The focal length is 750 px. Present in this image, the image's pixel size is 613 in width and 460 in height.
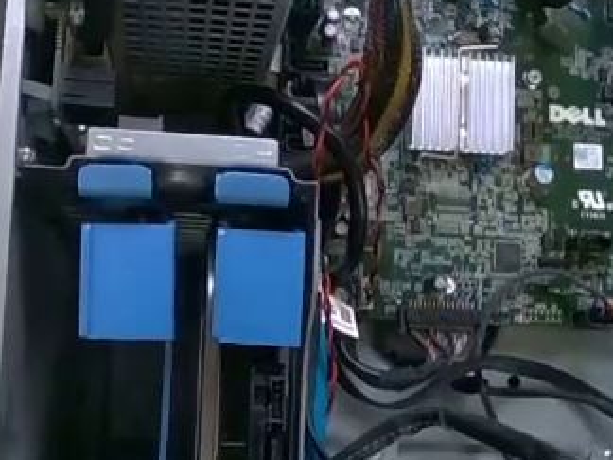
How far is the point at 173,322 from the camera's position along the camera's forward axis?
16.8 cm

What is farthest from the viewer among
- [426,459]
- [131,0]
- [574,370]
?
[574,370]

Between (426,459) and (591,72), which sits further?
(591,72)

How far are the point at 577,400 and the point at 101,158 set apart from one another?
0.818 feet

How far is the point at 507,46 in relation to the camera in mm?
344

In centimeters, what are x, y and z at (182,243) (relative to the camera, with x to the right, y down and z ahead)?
(-2.9, 0.3, 17.6)

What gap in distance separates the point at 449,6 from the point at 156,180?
0.212 m

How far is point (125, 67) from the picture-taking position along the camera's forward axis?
0.255m

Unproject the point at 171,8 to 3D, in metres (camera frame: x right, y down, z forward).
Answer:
(-0.040, -0.065, 0.223)

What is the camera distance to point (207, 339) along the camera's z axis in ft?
0.563

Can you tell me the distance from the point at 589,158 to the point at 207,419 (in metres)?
0.238

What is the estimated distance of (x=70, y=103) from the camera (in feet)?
0.604

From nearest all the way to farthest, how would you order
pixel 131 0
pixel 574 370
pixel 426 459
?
pixel 131 0 < pixel 426 459 < pixel 574 370

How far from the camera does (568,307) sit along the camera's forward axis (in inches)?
13.04

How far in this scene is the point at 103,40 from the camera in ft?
0.667

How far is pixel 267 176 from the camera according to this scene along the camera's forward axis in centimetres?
17.1

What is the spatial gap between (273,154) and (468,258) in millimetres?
171

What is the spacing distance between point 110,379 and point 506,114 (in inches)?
7.90

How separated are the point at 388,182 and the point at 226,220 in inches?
6.33

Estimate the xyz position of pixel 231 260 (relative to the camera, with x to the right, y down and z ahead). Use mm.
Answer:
(-17, 7, 169)

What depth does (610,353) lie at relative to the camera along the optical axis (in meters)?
0.342

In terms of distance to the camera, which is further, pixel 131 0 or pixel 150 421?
pixel 150 421

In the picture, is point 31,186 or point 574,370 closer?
point 31,186
